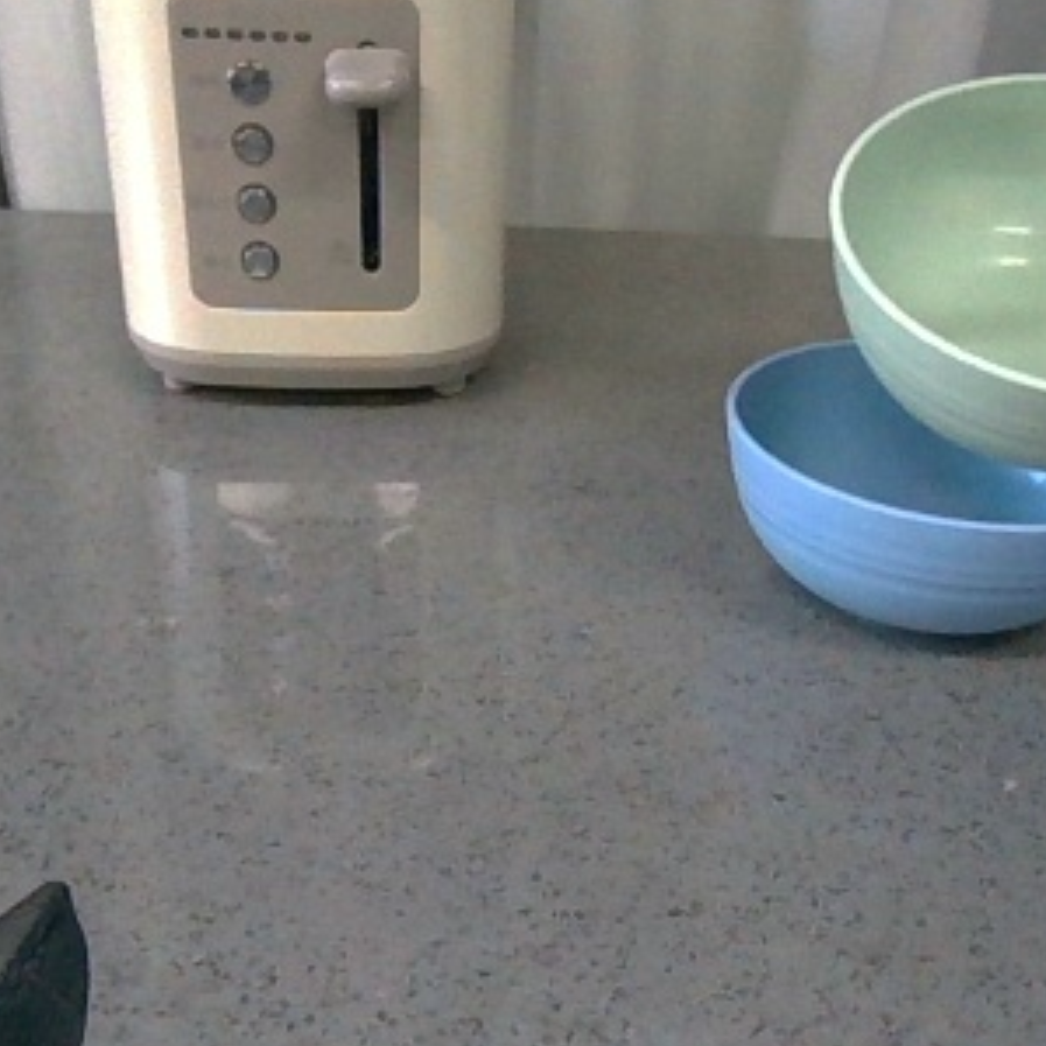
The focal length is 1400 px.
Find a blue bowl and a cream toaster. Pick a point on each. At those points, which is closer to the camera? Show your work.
Blue bowl: pixel (918, 533), depth ~ 38.1 cm
Cream toaster: pixel (302, 8), depth ~ 47.0 cm
Depths: 38.1 < 47.0
Closer to the camera: blue bowl
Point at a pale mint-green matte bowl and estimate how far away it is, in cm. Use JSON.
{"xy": [1009, 211], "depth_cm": 44.1}
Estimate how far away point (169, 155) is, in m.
0.495
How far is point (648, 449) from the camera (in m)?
0.536
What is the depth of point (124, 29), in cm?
47.7
